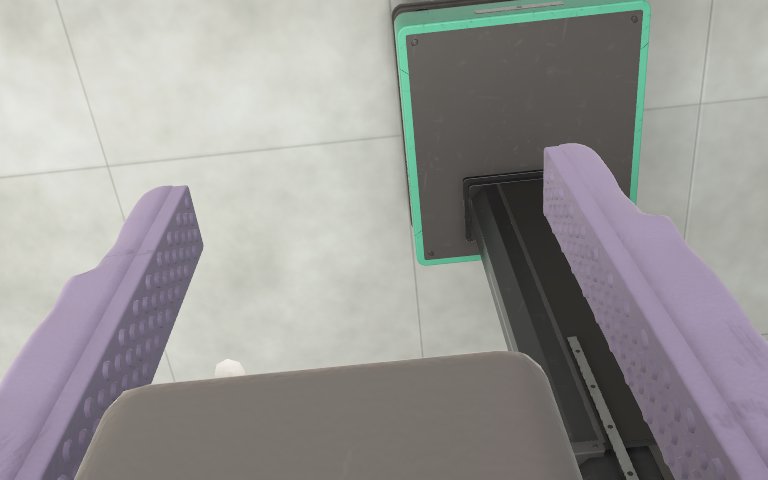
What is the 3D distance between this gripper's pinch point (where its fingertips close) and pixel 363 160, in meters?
1.318

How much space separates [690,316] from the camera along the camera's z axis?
0.336 feet

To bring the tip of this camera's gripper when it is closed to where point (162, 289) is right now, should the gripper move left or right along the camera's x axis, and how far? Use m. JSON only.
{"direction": "left", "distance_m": 0.040}

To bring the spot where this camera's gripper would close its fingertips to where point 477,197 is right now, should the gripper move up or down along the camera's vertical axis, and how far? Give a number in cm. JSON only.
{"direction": "up", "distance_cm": 6.2}

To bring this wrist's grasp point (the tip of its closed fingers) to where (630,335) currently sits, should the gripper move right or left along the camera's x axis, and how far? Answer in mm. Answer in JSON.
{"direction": "right", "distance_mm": 41}

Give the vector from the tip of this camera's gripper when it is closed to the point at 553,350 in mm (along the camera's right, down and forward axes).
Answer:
(198, 136, 657)

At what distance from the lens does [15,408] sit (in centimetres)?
10.0

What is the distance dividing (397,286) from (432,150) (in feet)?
1.613

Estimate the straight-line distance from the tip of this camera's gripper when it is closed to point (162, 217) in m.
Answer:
0.047

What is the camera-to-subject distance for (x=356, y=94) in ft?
4.623

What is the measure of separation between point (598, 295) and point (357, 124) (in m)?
1.337

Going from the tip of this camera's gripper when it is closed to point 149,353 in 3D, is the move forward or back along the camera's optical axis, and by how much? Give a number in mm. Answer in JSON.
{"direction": "back", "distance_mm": 39}

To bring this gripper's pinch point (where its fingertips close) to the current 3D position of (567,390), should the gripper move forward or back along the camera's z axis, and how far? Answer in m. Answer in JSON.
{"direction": "forward", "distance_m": 0.597}

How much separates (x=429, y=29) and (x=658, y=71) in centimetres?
54.8

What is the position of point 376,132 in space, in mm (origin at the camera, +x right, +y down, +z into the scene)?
(-15, -216, 1448)

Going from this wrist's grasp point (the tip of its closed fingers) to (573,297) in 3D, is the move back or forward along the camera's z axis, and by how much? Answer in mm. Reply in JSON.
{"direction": "forward", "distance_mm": 744}

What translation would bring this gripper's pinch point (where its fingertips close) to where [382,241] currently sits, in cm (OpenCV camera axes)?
(0.0, 1.3, 140.2)

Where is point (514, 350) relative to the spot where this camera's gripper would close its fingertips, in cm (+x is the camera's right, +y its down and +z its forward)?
(16.6, 14.8, 73.0)

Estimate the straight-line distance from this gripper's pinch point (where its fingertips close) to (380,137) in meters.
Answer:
1.300

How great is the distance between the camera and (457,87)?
3.804 feet
